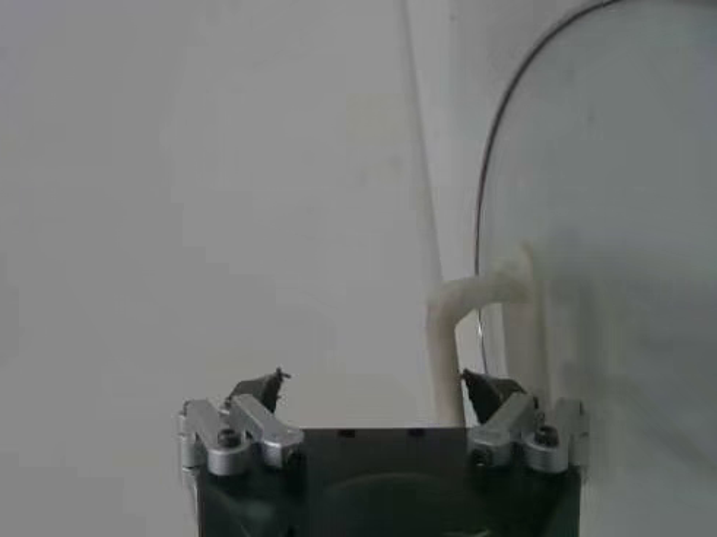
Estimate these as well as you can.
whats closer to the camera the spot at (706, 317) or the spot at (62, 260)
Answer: the spot at (706, 317)
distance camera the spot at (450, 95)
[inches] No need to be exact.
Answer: around 14 in
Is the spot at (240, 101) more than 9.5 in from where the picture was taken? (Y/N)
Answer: Y
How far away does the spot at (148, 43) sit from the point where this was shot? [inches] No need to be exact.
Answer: around 17 in
